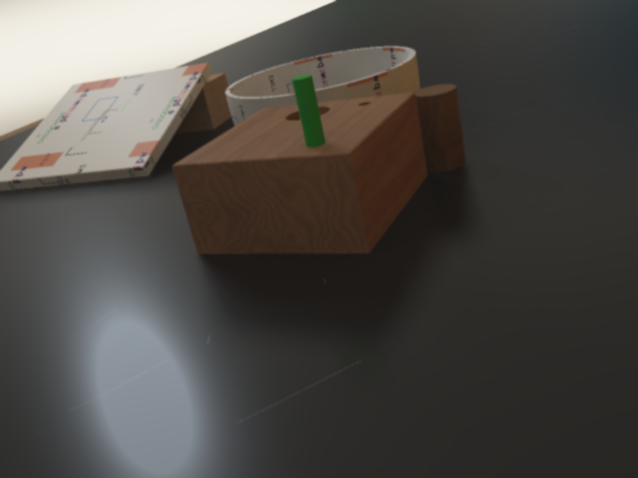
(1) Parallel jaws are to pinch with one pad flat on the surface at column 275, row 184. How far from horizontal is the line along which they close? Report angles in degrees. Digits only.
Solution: 0
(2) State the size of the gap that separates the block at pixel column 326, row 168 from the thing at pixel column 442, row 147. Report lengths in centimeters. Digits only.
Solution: 0.5
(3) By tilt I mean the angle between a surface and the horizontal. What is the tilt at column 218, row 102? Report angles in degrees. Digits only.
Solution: 90
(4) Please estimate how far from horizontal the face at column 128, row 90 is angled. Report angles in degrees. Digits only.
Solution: 18
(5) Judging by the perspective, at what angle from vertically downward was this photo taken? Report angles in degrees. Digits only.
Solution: 67
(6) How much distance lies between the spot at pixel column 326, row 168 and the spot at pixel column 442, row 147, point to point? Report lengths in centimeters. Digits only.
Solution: 8.9
